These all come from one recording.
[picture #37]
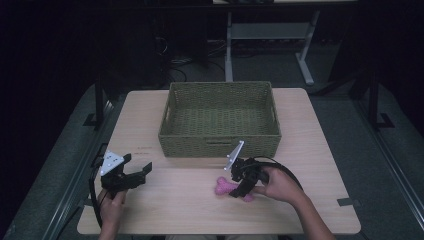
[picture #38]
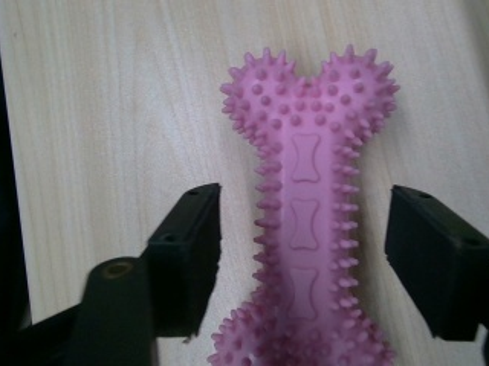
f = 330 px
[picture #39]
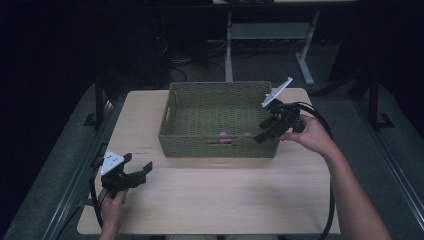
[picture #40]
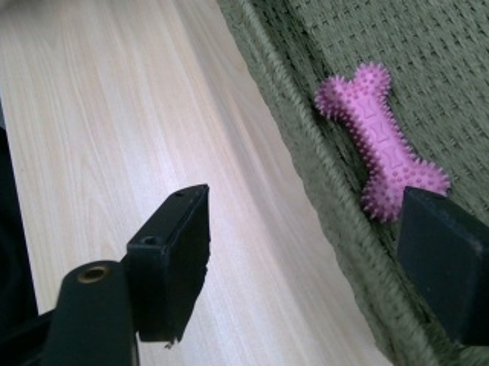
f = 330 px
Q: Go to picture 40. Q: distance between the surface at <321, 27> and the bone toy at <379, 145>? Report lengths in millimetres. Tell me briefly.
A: About 134 mm, straight-line.
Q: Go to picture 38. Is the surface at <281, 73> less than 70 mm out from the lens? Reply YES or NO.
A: NO
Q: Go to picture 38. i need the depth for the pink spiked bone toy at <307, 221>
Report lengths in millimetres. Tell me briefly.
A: Around 100 mm.
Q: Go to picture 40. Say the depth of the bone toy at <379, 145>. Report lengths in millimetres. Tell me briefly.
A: Its depth is about 222 mm.
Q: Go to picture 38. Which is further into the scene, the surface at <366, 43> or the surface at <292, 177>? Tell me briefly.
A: The farther one is the surface at <366, 43>.
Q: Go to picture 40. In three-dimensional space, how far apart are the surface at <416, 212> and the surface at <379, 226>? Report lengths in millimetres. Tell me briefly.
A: ~156 mm
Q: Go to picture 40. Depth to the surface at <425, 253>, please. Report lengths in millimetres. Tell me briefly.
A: 83 mm or so.
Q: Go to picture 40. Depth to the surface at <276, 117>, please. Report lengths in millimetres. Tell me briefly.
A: Depth: 272 mm.
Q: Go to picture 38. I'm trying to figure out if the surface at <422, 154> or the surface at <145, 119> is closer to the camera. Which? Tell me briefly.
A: The surface at <422, 154>, by the look of it.
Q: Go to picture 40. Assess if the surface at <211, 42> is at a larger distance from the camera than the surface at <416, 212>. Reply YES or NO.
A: YES
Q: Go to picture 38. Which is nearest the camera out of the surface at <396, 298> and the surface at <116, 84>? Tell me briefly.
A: The surface at <396, 298> is nearer the lens.
